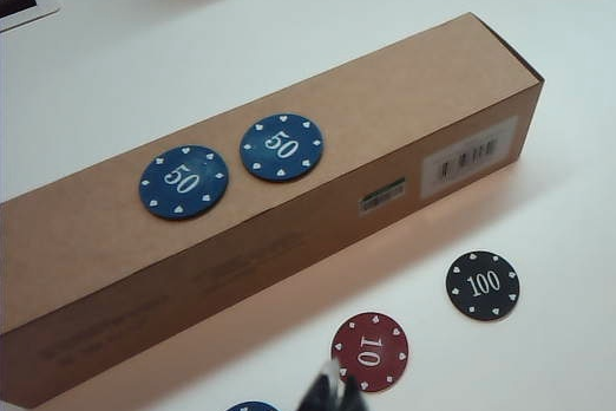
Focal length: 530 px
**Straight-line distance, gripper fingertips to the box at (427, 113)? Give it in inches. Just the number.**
7.3

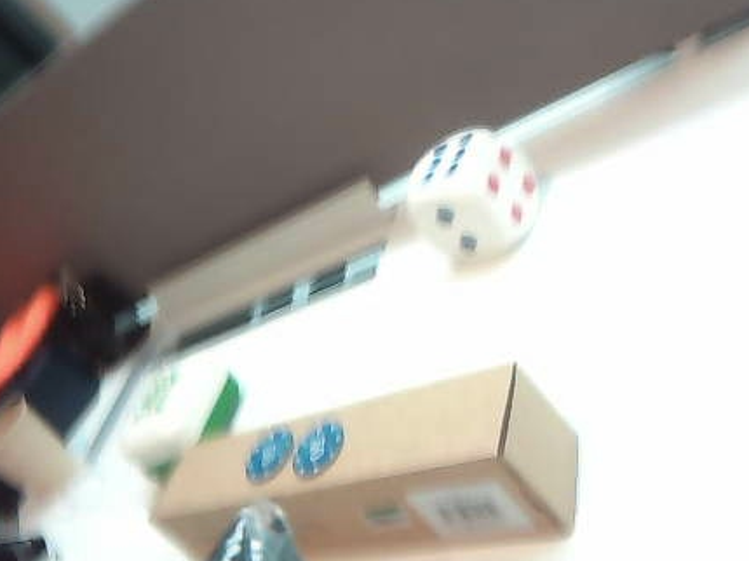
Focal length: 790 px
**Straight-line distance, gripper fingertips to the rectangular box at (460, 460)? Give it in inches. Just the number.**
13.0

